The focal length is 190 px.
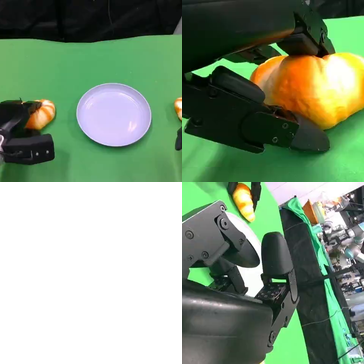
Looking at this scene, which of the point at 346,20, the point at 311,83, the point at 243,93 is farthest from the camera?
the point at 346,20

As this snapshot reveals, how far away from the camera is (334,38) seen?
31.1 centimetres

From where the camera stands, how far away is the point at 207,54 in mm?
65

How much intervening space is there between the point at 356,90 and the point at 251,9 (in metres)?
0.088

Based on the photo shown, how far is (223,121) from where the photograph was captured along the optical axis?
8.4 cm

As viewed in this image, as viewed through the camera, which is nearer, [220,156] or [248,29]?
[248,29]

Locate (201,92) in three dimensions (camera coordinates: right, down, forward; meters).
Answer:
(-0.029, 0.001, 0.080)

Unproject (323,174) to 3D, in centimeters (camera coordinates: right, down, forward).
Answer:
(2.9, 4.8, 10.5)

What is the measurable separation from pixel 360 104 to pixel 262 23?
0.090 metres

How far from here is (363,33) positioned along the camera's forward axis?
29.6cm

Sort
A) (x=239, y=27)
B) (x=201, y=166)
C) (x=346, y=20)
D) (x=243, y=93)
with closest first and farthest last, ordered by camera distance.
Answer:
1. (x=239, y=27)
2. (x=243, y=93)
3. (x=201, y=166)
4. (x=346, y=20)

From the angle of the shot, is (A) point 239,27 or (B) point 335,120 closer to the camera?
(A) point 239,27

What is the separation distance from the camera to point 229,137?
86mm

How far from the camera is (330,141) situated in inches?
4.89

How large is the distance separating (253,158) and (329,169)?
5.2 centimetres

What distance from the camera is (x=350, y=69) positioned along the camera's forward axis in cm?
12.2

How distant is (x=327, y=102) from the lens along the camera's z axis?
4.27 inches

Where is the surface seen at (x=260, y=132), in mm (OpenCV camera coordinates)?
(-6, 19, 89)

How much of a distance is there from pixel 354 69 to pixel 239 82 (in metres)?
0.081

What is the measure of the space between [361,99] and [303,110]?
4.6cm

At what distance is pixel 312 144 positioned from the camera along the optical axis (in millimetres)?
103

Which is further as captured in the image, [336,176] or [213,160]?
[213,160]

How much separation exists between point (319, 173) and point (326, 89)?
4.9cm
